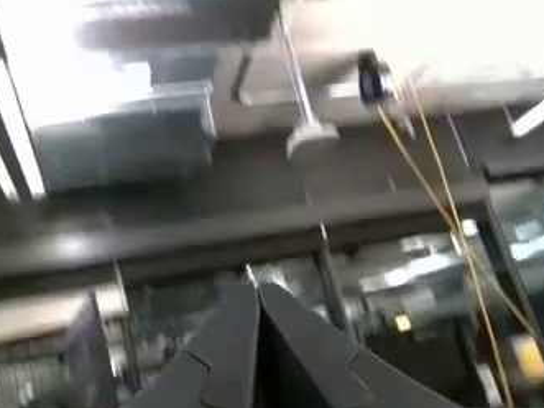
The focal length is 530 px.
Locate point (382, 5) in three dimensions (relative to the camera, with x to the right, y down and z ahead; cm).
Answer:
(65.9, -120.5, 336.1)

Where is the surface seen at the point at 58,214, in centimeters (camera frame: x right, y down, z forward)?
(-165.3, 8.3, 397.2)

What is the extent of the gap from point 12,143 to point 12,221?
1.891 m

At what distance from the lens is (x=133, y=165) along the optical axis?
3.838 m

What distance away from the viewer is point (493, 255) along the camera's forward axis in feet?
15.813

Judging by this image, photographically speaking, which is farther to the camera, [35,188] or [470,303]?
[470,303]

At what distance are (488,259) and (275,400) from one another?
5.095 m

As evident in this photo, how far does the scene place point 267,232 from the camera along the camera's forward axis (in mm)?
4358

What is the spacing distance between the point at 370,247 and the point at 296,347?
468.6cm

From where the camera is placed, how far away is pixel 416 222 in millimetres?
4831

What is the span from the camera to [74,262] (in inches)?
153.73

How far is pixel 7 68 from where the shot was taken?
1763 mm

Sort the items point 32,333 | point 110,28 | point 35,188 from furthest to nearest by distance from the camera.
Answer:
1. point 32,333
2. point 35,188
3. point 110,28

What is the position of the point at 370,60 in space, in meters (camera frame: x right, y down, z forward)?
(0.683, -1.014, 3.887)

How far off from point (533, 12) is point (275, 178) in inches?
85.62

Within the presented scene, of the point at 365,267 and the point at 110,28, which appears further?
the point at 365,267

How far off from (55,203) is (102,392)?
9.997ft

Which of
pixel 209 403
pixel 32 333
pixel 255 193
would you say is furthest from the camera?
pixel 255 193

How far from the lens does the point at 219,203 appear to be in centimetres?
436.3

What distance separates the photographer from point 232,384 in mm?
64

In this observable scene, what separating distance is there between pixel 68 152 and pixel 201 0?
1.580 m

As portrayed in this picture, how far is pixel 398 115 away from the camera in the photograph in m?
4.912
